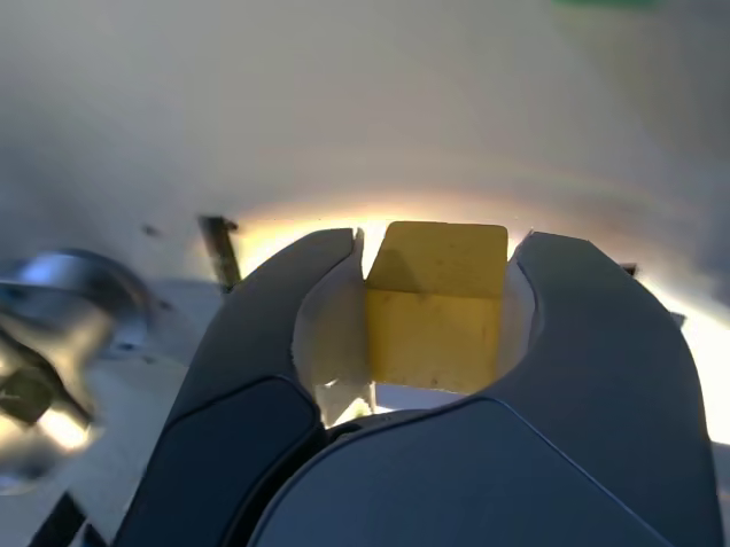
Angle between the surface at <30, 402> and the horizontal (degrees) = 71°
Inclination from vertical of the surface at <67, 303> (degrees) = 4°
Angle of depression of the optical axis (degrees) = 56°
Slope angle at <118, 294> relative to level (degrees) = 40°
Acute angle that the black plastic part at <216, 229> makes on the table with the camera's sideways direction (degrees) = 84°
